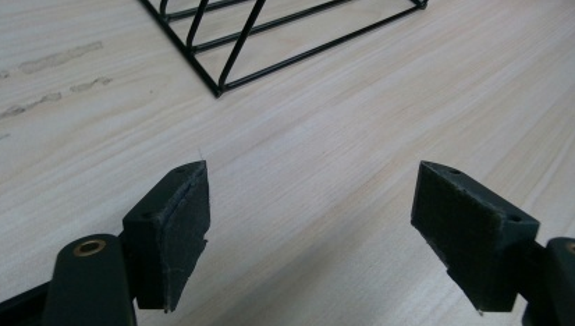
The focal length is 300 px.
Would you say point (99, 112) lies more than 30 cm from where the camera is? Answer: nope
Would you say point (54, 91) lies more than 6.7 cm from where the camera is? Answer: yep
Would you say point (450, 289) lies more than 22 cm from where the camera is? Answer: nope
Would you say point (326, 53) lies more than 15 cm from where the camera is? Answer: yep
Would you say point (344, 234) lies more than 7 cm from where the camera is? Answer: yep
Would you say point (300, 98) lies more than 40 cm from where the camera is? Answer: nope
